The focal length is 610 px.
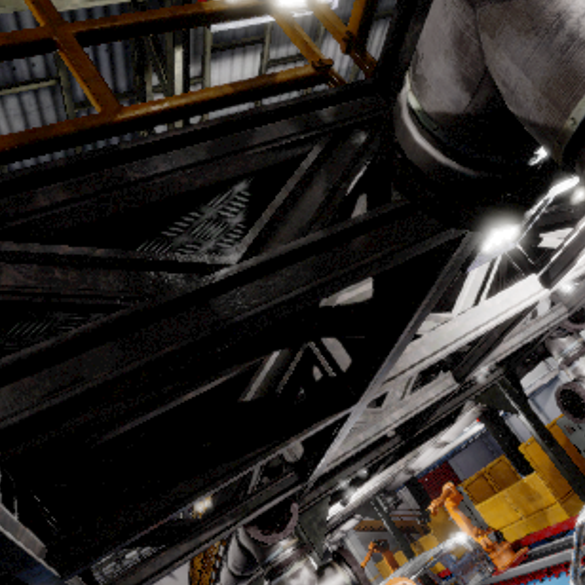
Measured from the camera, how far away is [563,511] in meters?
14.5

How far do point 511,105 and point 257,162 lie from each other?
1123 millimetres

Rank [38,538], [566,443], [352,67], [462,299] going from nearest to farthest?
[38,538] < [462,299] < [352,67] < [566,443]

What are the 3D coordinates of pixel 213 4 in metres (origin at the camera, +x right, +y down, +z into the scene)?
(-0.33, -1.31, 2.96)

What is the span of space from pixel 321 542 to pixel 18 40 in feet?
21.3

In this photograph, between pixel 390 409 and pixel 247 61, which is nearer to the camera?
pixel 390 409

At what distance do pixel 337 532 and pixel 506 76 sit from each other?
64.9 ft

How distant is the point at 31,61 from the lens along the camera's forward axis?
306 inches

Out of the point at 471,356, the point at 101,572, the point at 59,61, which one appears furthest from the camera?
the point at 101,572

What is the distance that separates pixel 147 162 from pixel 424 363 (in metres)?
2.68

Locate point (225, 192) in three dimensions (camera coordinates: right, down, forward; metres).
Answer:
(-0.27, -0.43, 2.79)

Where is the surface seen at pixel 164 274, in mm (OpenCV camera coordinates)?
(-387, -51, 2035)

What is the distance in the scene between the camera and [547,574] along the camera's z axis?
10.9m

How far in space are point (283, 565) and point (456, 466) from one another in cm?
4064

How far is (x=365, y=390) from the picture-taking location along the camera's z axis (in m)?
3.82

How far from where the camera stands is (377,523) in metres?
38.2

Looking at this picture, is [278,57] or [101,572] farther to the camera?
[101,572]

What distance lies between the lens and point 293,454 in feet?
19.2

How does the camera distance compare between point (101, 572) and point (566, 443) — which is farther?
point (101, 572)

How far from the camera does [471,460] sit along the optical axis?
44.2 meters

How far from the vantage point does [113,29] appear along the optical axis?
9.08 ft

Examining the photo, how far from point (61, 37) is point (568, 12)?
2.11 meters

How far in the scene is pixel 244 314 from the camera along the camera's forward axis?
76.7 inches
